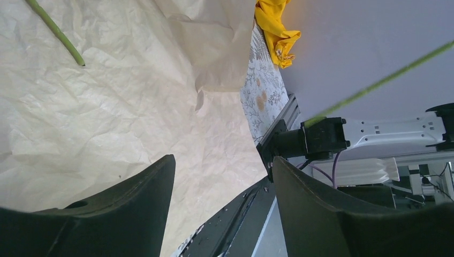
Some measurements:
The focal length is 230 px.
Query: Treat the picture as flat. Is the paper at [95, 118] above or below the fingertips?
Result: above
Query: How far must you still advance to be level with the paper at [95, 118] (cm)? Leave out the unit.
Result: 6.0
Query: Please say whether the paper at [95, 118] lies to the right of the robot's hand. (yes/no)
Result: no
